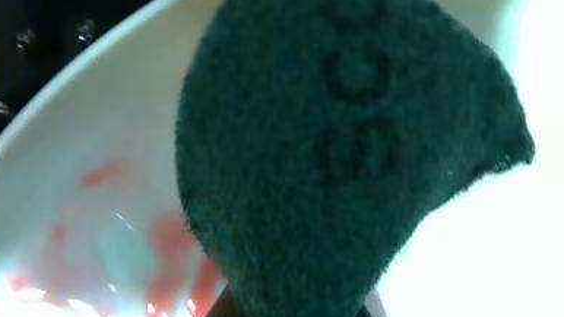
<question>Say whether I should move up or down, in my camera's view, to point at the green sponge at (351, 114).
A) down B) up</question>
<answer>B</answer>
<question>The gripper needs to line up with the green sponge at (351, 114); what side-to-side move does that take? [inches]</question>
<answer>Right by 0.4 in.</answer>
